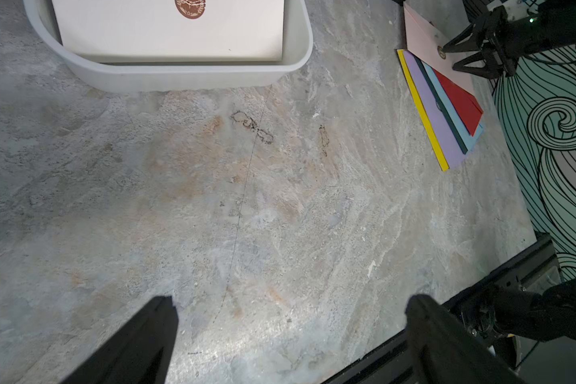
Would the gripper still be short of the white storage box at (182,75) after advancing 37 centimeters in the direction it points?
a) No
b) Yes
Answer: a)
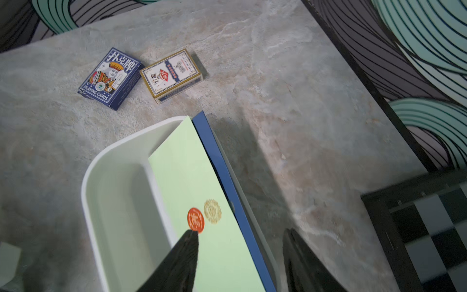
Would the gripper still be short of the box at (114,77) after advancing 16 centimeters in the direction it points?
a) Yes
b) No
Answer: a)
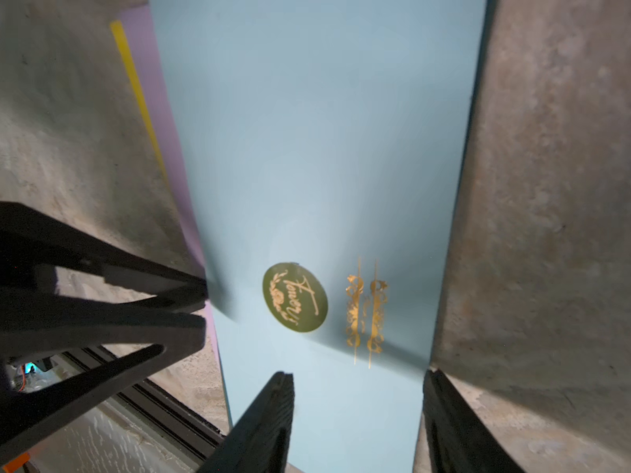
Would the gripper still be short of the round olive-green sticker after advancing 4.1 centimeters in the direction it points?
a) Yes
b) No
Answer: b)
